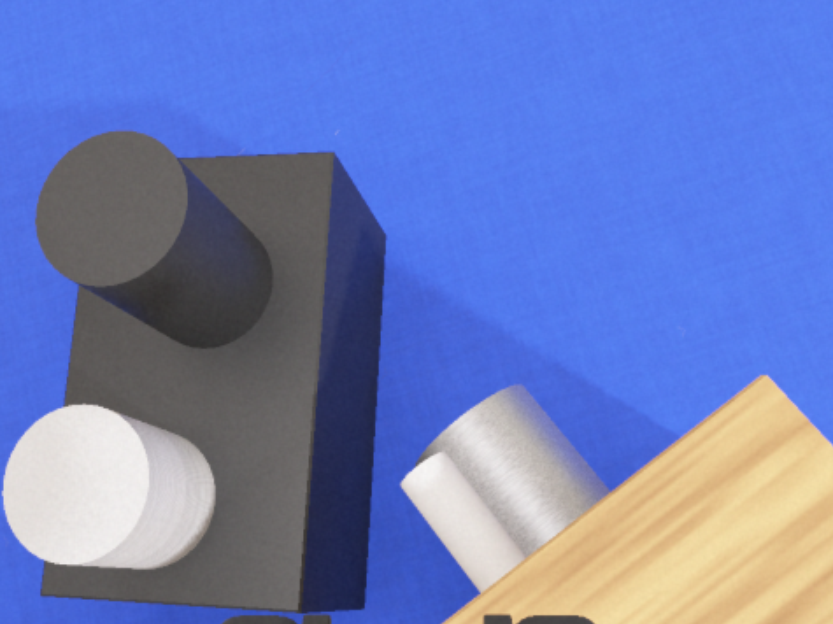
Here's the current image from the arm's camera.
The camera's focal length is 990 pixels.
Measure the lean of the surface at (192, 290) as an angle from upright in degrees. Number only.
0
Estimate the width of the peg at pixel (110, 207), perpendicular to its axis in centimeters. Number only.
2.5
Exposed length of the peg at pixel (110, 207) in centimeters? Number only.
3.9
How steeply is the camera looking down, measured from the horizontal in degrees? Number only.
71
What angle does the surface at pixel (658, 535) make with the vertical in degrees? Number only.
90
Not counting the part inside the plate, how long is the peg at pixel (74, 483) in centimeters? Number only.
2.7
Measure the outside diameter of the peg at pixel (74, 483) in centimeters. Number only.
2.5
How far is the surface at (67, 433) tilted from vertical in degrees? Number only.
90
